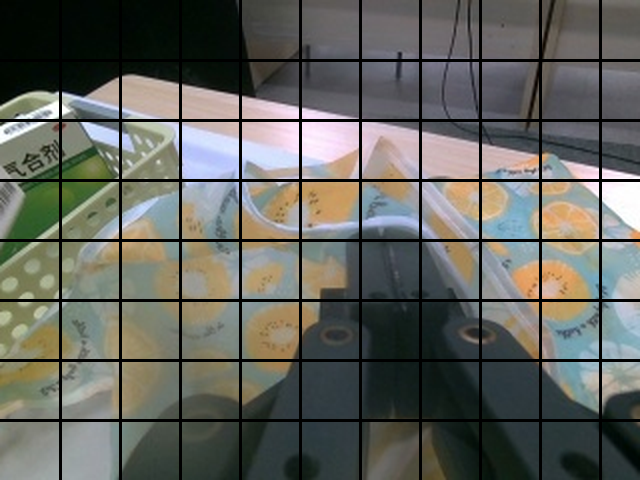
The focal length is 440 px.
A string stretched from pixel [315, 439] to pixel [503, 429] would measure 0.9 inches.
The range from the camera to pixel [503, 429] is 2.0 inches.
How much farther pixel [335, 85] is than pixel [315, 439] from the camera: 71.0 inches.
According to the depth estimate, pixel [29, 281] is 10.5 inches from the camera.
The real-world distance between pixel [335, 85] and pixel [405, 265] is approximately 74.2 inches.
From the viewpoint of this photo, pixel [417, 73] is 70.7 inches away.
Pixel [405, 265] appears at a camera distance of 3.6 inches.
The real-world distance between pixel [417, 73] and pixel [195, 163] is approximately 62.2 inches.
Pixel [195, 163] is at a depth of 17.6 inches.
